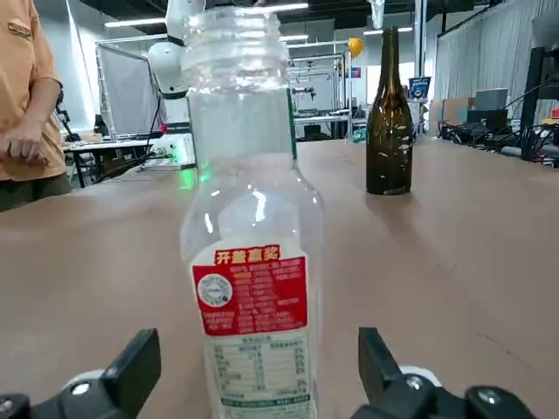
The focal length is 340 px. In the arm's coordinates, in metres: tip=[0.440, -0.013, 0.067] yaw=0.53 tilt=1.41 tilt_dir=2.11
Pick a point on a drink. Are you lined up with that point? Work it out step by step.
Drink: pixel (251, 233)
Spot straight below the gripper: (262, 329)
Error right in the image ≈ 0.002 m
Error up in the image ≈ -0.023 m (measured in the arm's xy plane; from this camera angle, the point appears above the landing spot)
Image right, in the arm's axes = (cos(yaw), sin(yaw)) = (cos(0.53), sin(0.53)) = (0.863, 0.506)
Image up, in the arm's axes = (-sin(yaw), cos(yaw)) = (-0.506, 0.863)
Move = error right · image right + error up · image up = 0.002 · (0.863, 0.506) + (-0.023) · (-0.506, 0.863) = (0.013, -0.019) m
New position = tip + move = (0.440, -0.013) + (0.013, -0.019) = (0.453, -0.032) m
Distance to move = √(0.013² + (-0.019)²) = 0.023 m
Lined up (within 0.02 m)? 0.023 ≥ 0.02, so no
